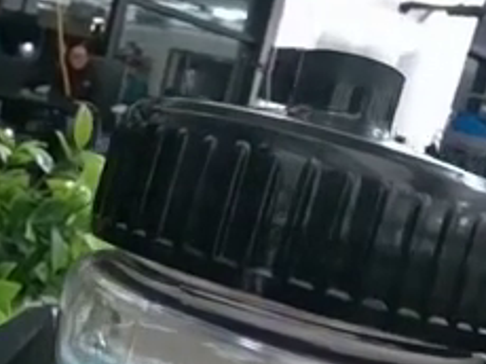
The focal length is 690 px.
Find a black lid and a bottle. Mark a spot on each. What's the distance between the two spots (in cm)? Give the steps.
Black lid: at (324, 221), depth ≈ 7.7 cm
Bottle: at (286, 316), depth ≈ 7.7 cm
Offset in the image plane ≈ 1.1 cm
Depth offset = 7.7 − 7.7 = 0.0 cm
Total distance = √(offset in the image plane² + depth offset²) = √(1.1² + 0.0²) = 1.1 cm
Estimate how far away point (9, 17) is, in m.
4.182
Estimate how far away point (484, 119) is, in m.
4.468
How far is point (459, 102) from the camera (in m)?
4.426
